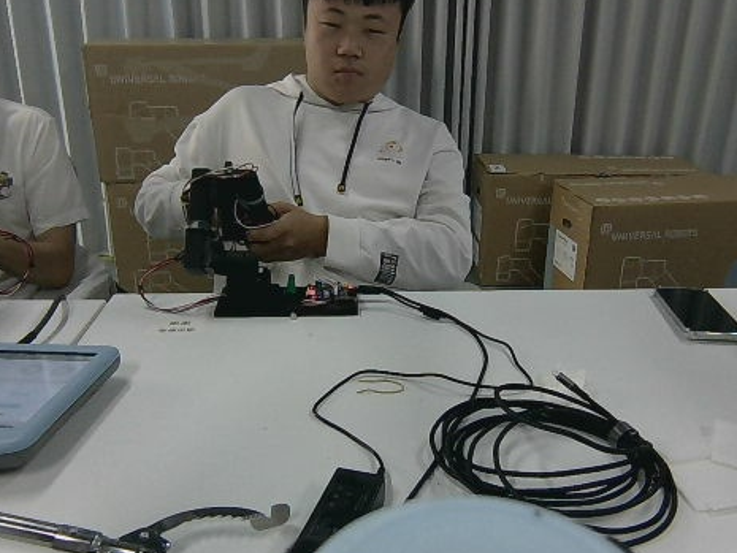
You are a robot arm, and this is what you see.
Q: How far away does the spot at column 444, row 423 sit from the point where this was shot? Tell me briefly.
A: Roughly 0.74 metres.
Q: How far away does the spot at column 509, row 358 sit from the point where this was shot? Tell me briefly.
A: Roughly 0.90 metres.
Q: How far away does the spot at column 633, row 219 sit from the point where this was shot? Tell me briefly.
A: Roughly 2.52 metres.
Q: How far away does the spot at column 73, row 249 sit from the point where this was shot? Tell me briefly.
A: Roughly 1.41 metres.
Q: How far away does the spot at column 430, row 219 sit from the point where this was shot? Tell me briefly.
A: Roughly 1.33 metres.
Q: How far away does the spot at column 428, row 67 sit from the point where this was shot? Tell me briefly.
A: Roughly 3.13 metres.
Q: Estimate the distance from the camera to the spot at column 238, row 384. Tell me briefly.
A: Somewhere near 0.84 metres.
